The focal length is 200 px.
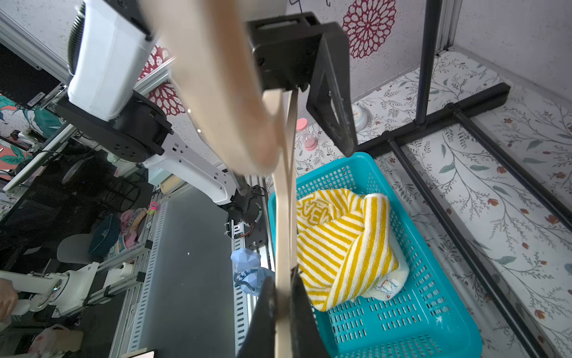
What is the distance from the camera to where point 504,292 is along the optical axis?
331 millimetres

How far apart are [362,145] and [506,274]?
13.82 inches

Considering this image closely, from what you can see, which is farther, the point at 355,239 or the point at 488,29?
the point at 488,29

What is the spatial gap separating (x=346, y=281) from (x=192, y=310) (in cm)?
46.1

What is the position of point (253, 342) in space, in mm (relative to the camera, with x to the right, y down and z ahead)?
(-9, 47, 60)

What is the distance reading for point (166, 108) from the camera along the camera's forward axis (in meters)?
0.665

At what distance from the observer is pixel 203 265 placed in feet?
2.053

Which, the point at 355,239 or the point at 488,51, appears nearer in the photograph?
the point at 355,239

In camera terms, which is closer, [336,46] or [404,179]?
[336,46]

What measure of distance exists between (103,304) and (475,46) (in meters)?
1.496

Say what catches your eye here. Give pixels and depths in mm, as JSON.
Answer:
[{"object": "striped towel", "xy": [340, 235], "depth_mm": 403}]

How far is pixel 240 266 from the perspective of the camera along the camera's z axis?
31.5cm

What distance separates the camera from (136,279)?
0.705 metres

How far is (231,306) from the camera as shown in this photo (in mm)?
519

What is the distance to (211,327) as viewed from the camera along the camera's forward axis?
1.691ft

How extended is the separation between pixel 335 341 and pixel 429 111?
58.7 centimetres

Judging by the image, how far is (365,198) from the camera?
1.186ft

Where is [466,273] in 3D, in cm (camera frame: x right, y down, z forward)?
(33.3, 16.6, 36.2)
